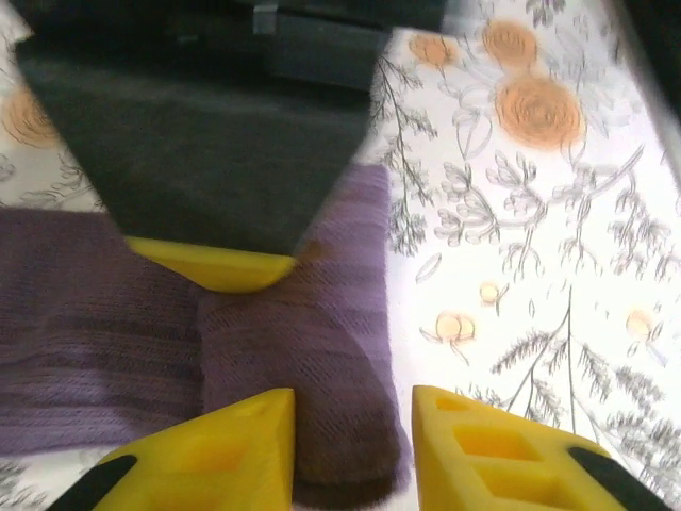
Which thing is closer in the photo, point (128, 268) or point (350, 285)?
point (350, 285)

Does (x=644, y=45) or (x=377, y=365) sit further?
(x=644, y=45)

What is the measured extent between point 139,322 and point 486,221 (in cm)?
12.6

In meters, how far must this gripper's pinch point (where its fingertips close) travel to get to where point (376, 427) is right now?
0.008

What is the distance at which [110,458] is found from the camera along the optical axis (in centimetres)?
6.5

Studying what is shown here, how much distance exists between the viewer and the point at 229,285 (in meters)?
0.103

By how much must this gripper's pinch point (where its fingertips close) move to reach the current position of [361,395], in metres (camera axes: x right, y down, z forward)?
(0.002, -0.002, 0.003)

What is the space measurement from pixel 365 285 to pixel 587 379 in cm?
8.9

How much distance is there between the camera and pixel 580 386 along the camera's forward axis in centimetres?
13.8

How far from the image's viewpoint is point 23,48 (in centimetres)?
6.4

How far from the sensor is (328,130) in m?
0.069

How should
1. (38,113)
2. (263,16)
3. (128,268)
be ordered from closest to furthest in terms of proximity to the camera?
(263,16) → (128,268) → (38,113)

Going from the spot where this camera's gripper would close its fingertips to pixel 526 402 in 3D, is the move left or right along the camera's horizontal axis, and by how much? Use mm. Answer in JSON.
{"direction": "right", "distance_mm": 58}

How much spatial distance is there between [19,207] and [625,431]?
223 millimetres

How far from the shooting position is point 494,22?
201 mm

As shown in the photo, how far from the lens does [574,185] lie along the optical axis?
0.553 feet

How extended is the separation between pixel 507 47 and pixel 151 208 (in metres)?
0.186

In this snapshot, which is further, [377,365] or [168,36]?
[377,365]

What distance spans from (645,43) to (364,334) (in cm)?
21.3

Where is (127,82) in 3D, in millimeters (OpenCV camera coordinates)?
(-34, -27, 64)

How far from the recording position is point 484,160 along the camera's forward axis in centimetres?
17.0

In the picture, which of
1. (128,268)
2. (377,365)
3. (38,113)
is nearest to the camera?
(377,365)

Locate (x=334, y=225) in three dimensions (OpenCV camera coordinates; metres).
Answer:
(-0.003, -0.008, 0.113)

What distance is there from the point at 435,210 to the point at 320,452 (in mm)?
100

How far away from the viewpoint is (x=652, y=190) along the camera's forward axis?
170mm

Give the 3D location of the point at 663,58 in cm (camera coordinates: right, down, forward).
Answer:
(15.2, -9.4, 19.5)

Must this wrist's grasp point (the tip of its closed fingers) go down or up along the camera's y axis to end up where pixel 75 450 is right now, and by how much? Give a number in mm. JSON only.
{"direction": "down", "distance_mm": 23}
